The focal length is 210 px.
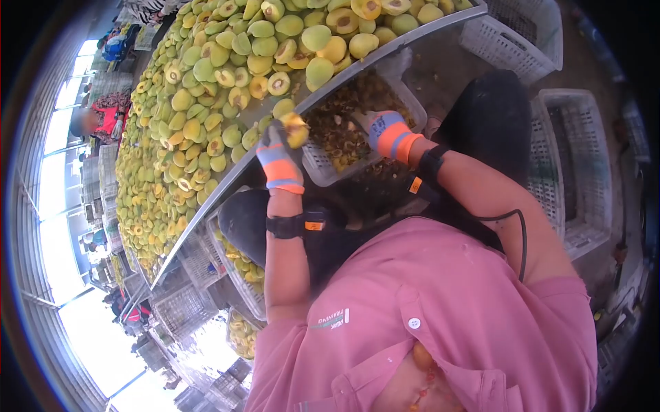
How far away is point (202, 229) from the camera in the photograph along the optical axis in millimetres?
923

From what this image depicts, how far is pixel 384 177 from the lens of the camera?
0.797 meters

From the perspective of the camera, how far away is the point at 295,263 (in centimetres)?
36.3

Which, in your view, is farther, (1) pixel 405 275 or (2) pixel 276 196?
(2) pixel 276 196

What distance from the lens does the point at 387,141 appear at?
1.192ft

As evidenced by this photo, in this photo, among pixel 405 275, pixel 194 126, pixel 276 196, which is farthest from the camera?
pixel 194 126

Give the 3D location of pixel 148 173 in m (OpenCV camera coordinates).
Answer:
(-0.930, -0.224, 0.727)

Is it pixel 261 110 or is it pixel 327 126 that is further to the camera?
pixel 327 126

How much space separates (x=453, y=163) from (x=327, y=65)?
0.276 meters

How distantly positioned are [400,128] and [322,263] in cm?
50.5

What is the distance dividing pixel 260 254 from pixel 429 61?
2.951 feet

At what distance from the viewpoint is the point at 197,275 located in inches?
42.91

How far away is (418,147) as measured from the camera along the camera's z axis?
328 mm

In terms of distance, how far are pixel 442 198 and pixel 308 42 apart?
371mm

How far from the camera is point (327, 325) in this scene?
212 millimetres

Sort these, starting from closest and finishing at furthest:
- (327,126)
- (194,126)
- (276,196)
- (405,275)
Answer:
(405,275)
(276,196)
(194,126)
(327,126)

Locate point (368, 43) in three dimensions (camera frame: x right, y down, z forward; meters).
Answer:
(0.058, -0.308, 0.275)

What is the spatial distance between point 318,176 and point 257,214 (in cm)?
24.8

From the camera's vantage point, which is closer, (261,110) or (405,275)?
(405,275)

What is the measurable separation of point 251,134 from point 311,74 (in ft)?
0.711

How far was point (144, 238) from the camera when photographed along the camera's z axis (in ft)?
2.801

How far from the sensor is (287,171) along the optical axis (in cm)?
30.7

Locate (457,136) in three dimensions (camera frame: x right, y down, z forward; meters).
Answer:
(0.211, -0.141, 0.300)
